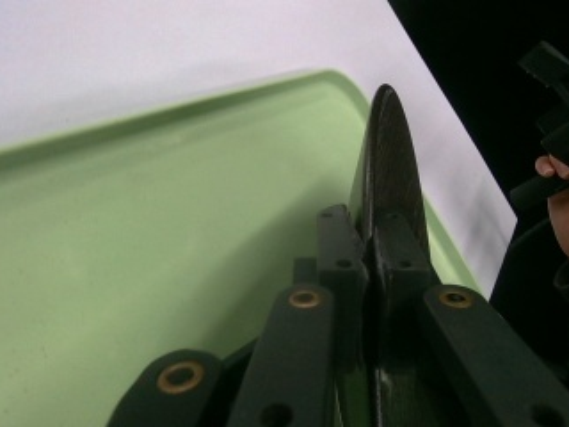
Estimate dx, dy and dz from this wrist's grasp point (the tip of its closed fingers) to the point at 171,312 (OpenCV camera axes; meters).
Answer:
(-0.068, 0.035, 0.056)

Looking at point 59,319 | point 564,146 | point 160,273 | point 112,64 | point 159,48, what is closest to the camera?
point 59,319

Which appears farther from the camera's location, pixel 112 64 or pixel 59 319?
pixel 112 64

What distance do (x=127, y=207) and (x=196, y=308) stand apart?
2.10 inches

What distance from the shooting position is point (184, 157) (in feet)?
0.65

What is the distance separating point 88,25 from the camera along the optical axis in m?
0.19

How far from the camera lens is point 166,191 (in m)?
0.18

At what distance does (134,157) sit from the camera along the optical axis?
0.18 meters

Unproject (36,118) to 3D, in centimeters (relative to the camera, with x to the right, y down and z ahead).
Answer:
(-9.9, -3.8, 16.2)

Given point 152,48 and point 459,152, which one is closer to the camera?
point 152,48

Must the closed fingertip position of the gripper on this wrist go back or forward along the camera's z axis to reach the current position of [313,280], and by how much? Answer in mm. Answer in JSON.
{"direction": "back", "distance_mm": 20}

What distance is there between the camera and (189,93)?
21.8 centimetres

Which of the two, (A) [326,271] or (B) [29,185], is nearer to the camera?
(A) [326,271]

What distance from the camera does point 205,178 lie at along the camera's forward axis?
202 millimetres

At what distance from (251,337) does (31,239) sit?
0.10 meters

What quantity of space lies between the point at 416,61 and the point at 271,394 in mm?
506

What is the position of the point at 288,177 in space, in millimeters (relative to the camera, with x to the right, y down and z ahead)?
(3, -23, 243)

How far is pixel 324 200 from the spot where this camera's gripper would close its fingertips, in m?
0.15

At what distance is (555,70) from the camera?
301 millimetres

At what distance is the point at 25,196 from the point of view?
0.485ft

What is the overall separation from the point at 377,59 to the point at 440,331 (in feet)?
1.29

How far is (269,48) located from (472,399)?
276 mm

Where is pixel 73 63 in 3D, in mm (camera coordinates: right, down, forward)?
(-95, -68, 181)

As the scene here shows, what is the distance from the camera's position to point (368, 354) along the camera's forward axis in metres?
0.09

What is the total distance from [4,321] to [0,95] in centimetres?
8.7

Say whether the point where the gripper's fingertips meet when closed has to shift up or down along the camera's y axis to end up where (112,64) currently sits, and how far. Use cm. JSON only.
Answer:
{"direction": "up", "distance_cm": 7.9}

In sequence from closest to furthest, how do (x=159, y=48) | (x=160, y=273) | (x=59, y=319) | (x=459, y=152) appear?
(x=59, y=319) < (x=160, y=273) < (x=159, y=48) < (x=459, y=152)
